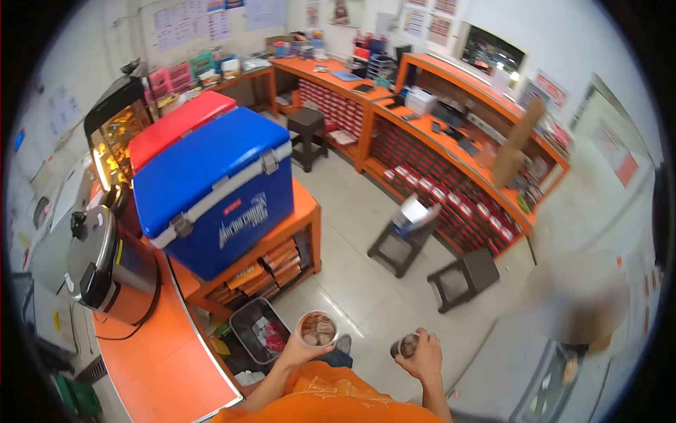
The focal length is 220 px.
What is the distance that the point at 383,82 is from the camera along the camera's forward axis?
69.94 inches

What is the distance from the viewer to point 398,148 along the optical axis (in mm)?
1855

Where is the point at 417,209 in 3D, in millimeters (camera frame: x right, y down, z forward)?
(497, -51, 1287)

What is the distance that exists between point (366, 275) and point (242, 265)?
105.6 cm

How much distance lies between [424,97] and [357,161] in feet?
3.096

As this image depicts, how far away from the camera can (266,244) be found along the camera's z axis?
849 mm

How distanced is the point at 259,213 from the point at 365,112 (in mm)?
1438

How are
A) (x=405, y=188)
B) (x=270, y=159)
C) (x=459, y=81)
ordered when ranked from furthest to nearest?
(x=405, y=188) > (x=459, y=81) > (x=270, y=159)

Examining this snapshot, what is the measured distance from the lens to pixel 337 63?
6.751 feet

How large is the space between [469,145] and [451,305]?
3.901ft

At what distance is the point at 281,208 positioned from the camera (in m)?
0.779

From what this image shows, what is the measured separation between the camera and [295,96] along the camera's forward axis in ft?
8.491

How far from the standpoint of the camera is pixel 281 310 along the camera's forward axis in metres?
1.359

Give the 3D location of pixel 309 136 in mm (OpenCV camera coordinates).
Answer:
(-268, -760, 1933)

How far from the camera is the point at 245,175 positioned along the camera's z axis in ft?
1.756

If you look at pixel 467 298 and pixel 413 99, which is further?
pixel 413 99

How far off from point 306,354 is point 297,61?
294.1 centimetres

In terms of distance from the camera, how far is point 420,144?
5.575 ft

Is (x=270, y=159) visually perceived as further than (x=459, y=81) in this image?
No

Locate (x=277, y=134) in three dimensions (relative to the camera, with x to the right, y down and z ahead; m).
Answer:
(-0.175, -0.237, 0.576)

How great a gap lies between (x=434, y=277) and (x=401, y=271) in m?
0.289

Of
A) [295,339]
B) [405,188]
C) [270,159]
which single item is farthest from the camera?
[405,188]

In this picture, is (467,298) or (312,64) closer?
(467,298)
